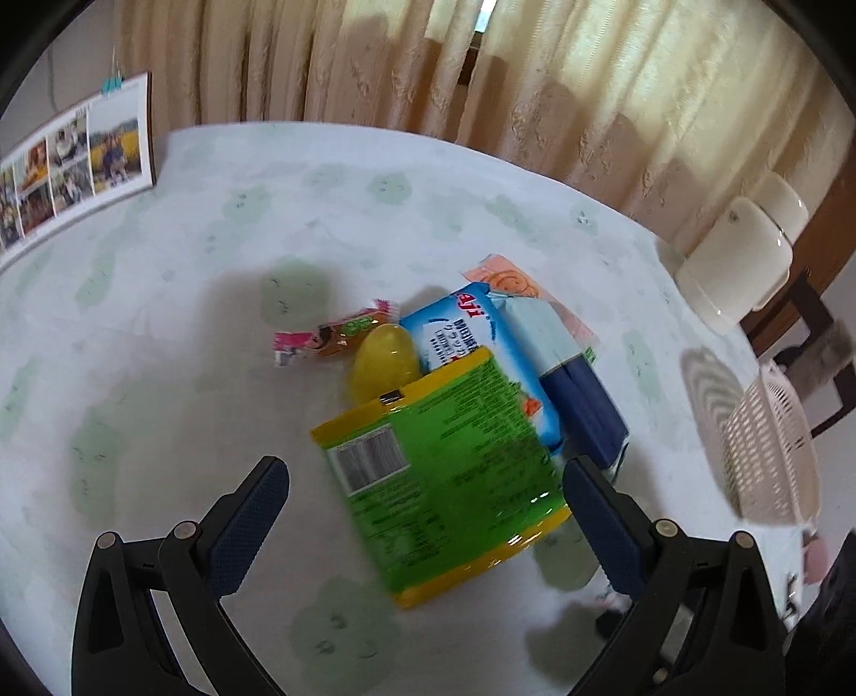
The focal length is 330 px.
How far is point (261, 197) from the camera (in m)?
0.240
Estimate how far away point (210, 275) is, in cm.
18.4
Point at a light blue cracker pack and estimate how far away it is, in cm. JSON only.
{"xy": [447, 330], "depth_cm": 15.7}
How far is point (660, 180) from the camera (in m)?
0.687
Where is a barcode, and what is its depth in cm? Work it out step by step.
Pixel: (369, 458)
Endpoints: (358, 437), (378, 481)
Apparent span = sqrt((378 - 358)**2 + (481 - 437)**2) = 48 px
Actual span ~ 2.0 cm
Depth = focal length * actual span / apparent span = 330 * 2.0 / 48 = 13.8 cm
